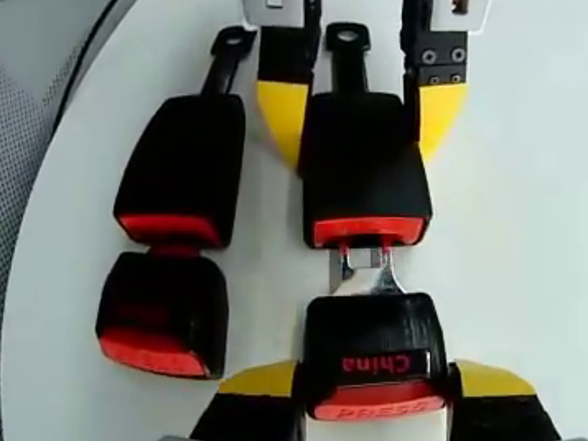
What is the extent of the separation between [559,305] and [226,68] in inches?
8.81

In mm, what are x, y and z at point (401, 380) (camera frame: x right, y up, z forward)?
(34, -54, 103)

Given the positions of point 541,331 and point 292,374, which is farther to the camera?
point 541,331

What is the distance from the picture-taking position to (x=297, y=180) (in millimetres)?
165

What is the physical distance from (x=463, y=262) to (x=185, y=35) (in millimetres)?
240

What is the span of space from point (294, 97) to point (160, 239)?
0.080 metres

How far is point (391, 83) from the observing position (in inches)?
7.39

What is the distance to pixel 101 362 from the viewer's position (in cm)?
13.7

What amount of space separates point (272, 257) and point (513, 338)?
11.3cm

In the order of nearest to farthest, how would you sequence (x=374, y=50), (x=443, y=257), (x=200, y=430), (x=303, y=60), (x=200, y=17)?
1. (x=200, y=430)
2. (x=303, y=60)
3. (x=443, y=257)
4. (x=374, y=50)
5. (x=200, y=17)

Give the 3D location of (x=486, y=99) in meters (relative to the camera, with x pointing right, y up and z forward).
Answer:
(0.115, 0.075, 0.180)

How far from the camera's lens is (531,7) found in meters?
0.229

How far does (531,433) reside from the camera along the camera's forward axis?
0.054 metres

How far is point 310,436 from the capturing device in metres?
0.119

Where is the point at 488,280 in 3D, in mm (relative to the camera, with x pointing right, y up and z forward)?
(86, -28, 137)

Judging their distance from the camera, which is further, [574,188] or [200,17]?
[200,17]

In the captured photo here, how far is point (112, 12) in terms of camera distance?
25.5 centimetres

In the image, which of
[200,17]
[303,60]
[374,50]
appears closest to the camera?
[303,60]

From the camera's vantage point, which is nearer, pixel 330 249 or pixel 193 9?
pixel 330 249

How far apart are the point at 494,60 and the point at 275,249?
19.6 centimetres

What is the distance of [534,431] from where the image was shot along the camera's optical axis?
54mm

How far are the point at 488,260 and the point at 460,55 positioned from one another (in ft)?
0.302

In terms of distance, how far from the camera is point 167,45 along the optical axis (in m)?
0.225
